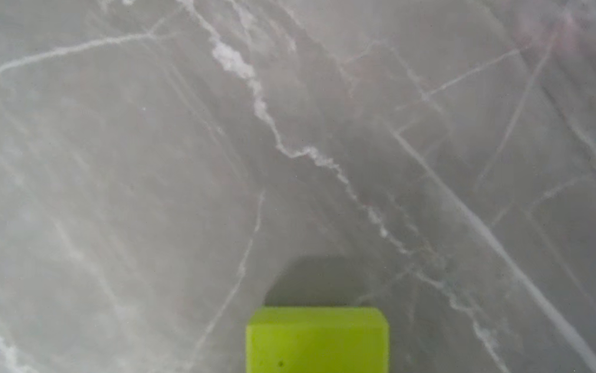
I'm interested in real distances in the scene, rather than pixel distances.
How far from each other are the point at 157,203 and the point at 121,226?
10 millimetres

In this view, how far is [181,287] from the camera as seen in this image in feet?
0.318

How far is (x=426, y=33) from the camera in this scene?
0.336 feet

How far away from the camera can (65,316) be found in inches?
3.79

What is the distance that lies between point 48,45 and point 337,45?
0.071 metres

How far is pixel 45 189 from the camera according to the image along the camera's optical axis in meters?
0.099

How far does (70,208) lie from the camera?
0.098 m

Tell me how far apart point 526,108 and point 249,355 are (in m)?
0.087

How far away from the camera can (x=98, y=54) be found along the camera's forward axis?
101 mm

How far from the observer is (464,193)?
0.099 m

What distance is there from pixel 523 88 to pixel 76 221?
0.115 m

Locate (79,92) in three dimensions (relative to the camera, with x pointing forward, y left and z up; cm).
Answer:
(10.0, 5.3, 2.1)

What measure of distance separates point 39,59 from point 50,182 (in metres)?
0.028

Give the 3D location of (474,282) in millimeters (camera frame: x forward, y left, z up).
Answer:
(98, -45, -23)

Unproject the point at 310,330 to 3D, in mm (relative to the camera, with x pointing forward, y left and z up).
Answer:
(77, -3, -27)

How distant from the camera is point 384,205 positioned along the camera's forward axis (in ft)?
0.325

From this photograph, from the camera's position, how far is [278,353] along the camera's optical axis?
3.03 inches
